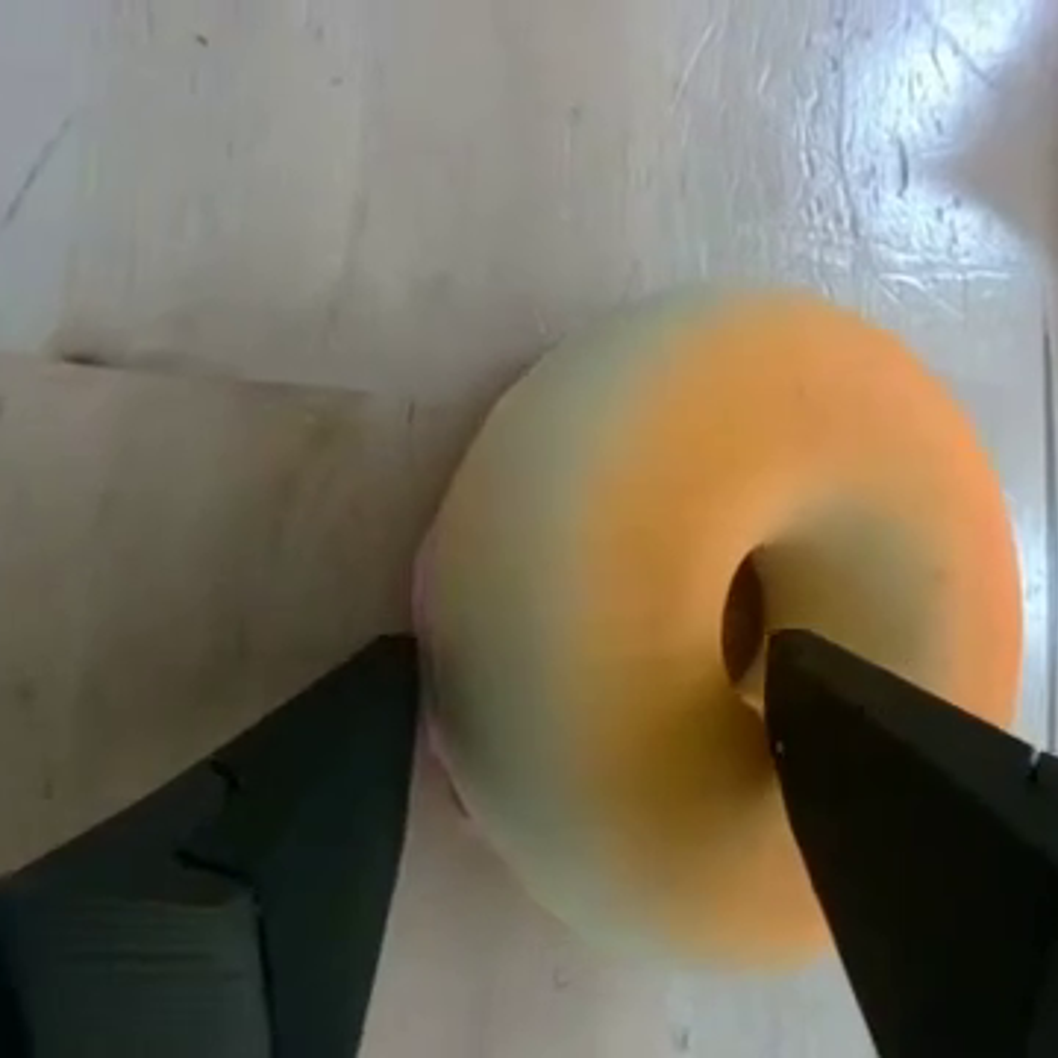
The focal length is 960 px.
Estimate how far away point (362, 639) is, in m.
0.113
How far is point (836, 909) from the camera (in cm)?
9.1
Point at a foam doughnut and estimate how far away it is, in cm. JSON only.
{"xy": [721, 486], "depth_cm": 10.2}
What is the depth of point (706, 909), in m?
0.101
